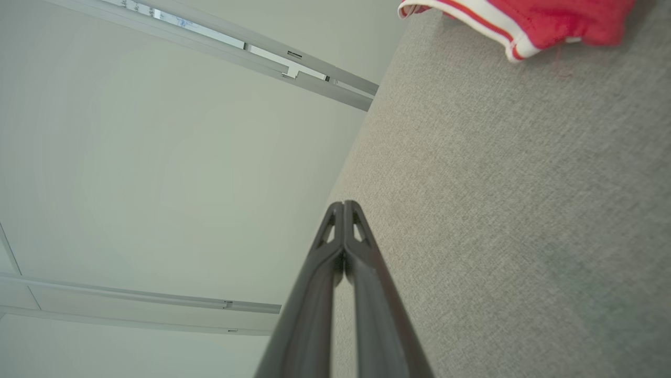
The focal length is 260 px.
Looking through the camera, the spot at x=138, y=244 is about 0.870 m away.
The photo places the spot at x=45, y=258 at a depth of 0.854 m.
Of the spot at x=241, y=340 and the spot at x=381, y=59, the one sitting further away is the spot at x=241, y=340.
